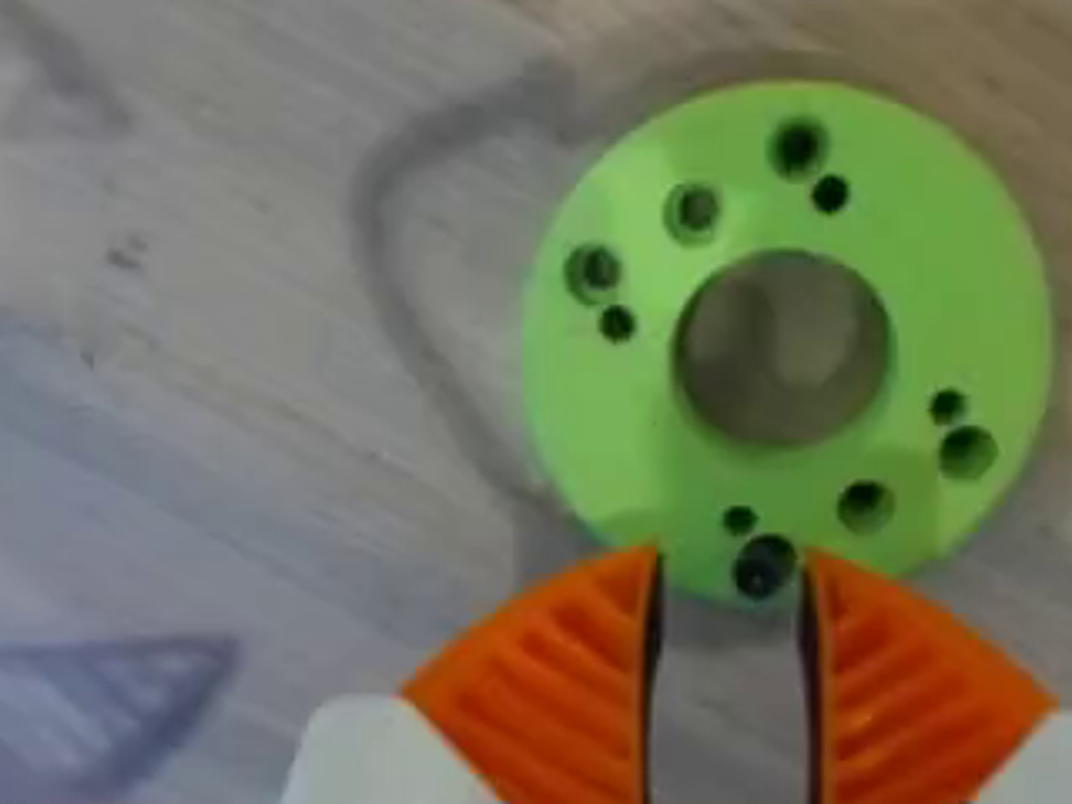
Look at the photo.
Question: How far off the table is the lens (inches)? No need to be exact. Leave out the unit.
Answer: 9

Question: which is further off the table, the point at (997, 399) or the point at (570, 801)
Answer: point at (570, 801)

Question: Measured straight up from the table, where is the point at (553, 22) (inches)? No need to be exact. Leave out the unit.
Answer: 0

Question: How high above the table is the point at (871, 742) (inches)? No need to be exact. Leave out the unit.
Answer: 5

